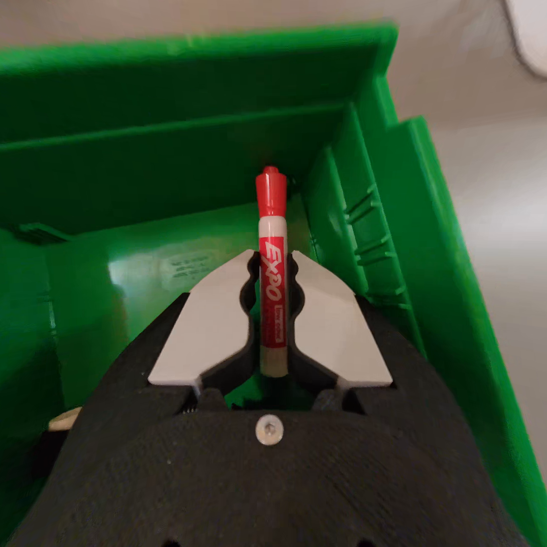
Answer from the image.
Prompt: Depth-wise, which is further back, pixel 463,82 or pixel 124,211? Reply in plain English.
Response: Seen from the camera, of pixel 463,82 and pixel 124,211 the further one is pixel 463,82.

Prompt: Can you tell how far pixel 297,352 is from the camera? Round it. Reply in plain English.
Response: Looking through the camera, pixel 297,352 is about 7 cm away.

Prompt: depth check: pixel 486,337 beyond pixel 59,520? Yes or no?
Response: yes

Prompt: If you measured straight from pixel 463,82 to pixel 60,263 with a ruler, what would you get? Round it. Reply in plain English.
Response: The straight-line distance between pixel 463,82 and pixel 60,263 is 36 cm.

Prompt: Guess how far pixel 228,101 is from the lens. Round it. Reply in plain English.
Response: Pixel 228,101 is at a depth of 9 cm.

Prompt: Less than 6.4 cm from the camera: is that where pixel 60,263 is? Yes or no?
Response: no

